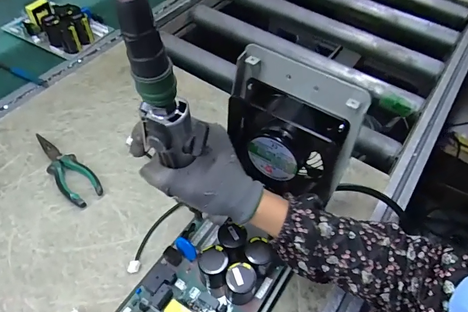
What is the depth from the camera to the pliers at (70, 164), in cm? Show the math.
Edge pixels: (37, 133), (100, 196)
True size across the view ≈ 13.8 cm
Apparent size = √((100 - 37)² + (196 - 133)²) = 89 px
Focal length ≈ 330 px
Distance = focal length · true size / apparent size = 330 · 13.8 / 89 = 51.2 cm
